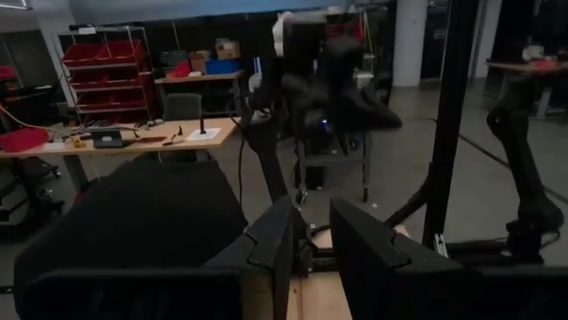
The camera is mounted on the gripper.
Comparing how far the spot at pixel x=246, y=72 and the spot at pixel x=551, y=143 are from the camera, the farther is the spot at pixel x=246, y=72.
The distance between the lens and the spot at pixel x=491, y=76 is 5.6 m.
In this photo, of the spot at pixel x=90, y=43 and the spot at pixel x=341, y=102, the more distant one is the spot at pixel x=90, y=43.
